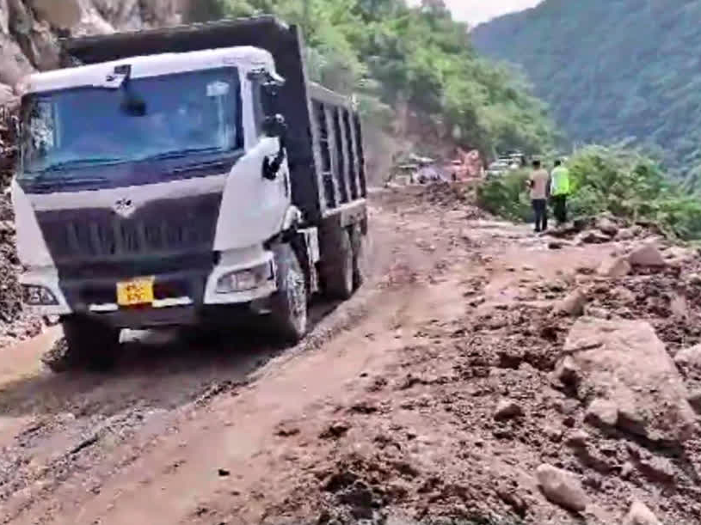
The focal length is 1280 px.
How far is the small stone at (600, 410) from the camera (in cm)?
799.2
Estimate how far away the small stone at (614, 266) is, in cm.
1306.2
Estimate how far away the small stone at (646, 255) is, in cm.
1349.2
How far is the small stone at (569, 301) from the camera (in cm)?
1083.6
